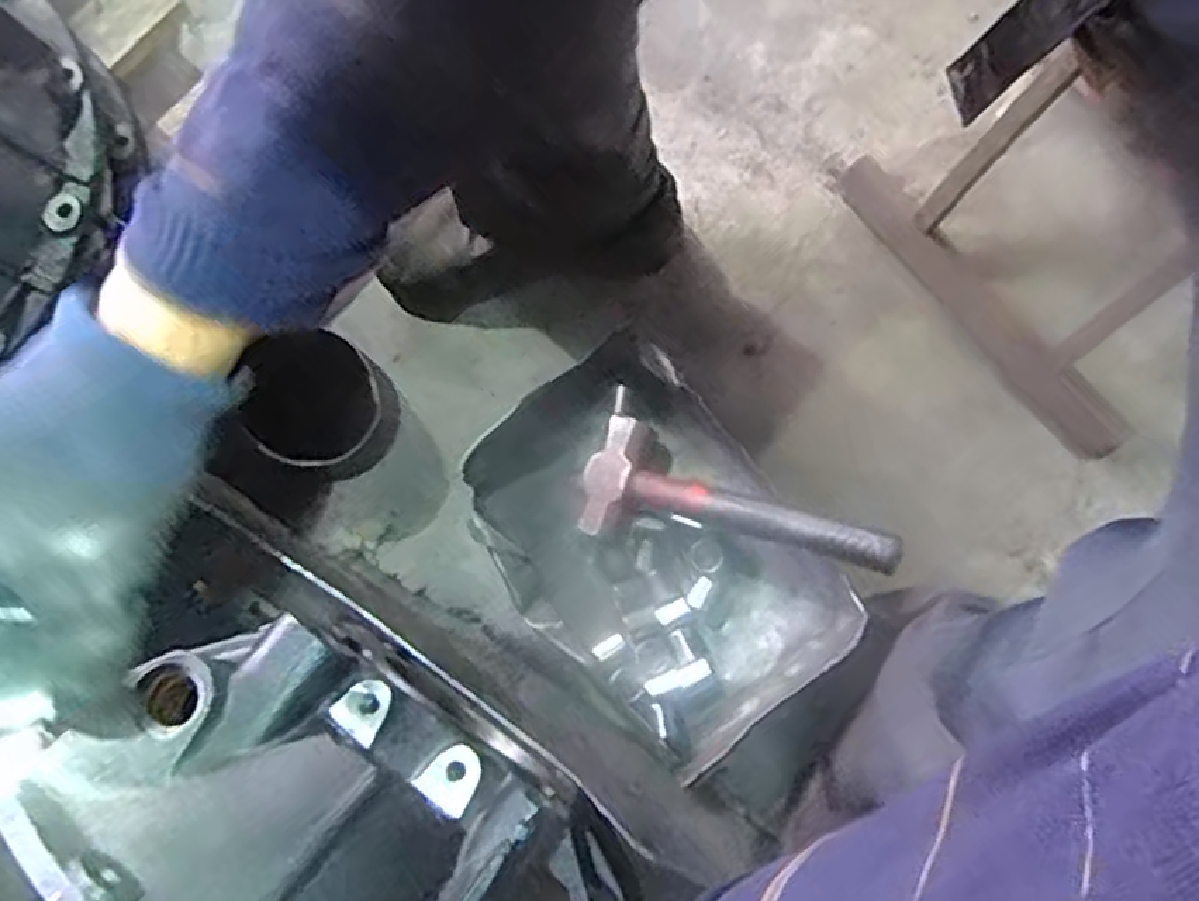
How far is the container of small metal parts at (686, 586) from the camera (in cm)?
72.1
